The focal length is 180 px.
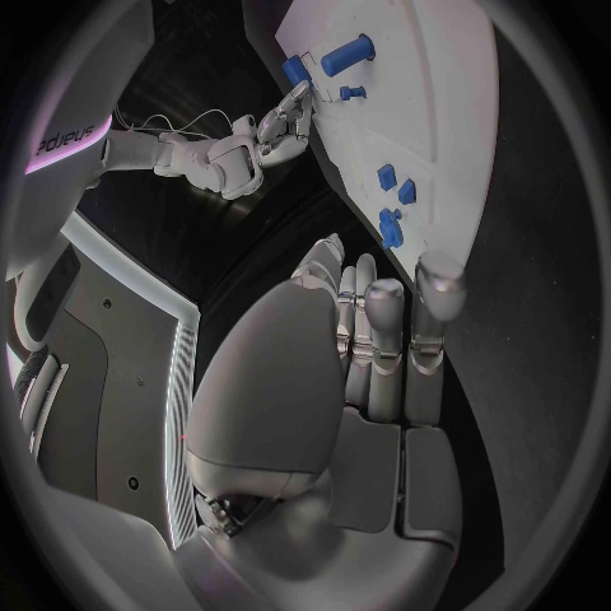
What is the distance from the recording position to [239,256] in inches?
41.03

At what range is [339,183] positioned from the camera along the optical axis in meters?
0.46

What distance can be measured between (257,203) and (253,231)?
14.5 centimetres

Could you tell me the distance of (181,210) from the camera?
79.1cm

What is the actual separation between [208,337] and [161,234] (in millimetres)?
672

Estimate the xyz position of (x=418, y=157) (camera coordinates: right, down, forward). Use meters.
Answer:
(0.101, -0.109, 0.115)

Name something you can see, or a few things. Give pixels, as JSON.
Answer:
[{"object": "board", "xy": [439, 113]}]

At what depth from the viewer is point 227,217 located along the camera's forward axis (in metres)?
0.85

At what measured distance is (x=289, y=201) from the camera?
2.632 feet

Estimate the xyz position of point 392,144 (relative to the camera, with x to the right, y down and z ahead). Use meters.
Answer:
(0.089, -0.135, 0.136)

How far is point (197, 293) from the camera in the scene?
133.4cm

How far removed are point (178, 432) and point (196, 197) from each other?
117.4cm

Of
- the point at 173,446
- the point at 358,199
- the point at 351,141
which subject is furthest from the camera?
the point at 173,446

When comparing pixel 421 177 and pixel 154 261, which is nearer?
pixel 421 177

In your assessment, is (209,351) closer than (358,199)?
No

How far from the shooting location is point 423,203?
14.3cm

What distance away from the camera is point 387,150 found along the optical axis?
150mm

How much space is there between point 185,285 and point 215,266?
1.451 feet
